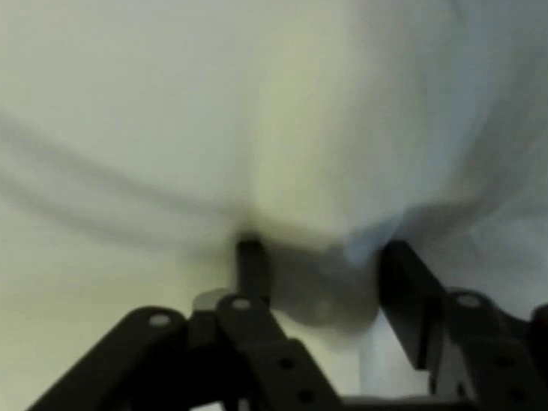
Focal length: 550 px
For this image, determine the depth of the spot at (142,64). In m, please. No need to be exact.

approx. 0.14 metres

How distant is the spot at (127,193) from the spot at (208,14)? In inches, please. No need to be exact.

approx. 2 inches

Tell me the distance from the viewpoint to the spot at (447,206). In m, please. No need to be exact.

approx. 0.17 metres

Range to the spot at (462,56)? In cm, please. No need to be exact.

approx. 15 centimetres

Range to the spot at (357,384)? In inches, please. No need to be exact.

approx. 7 inches

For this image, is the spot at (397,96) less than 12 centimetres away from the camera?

no

